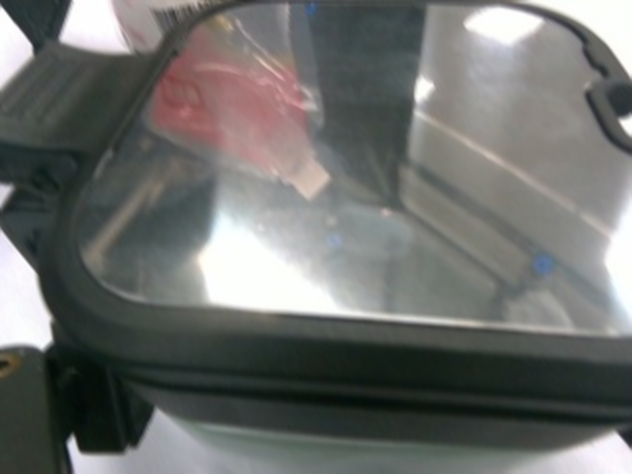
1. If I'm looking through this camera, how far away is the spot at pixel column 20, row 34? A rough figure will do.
255 mm
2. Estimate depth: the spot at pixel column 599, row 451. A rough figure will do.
96 mm
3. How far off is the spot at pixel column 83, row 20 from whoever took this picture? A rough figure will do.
263 mm
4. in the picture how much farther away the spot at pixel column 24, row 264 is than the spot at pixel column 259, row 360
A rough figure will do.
94 mm
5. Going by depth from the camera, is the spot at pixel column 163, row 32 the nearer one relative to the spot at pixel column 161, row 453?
no
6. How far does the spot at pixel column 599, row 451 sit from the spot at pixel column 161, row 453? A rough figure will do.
108 mm
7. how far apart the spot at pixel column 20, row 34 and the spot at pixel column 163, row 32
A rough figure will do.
165 mm
